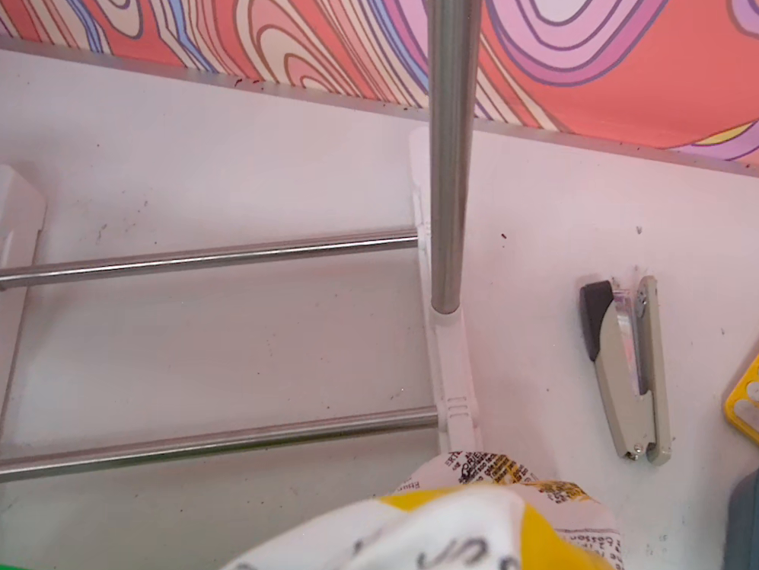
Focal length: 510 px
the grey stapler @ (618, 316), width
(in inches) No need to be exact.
2 inches
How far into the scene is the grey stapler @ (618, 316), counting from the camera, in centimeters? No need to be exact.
45 centimeters
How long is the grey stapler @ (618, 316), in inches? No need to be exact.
6 inches
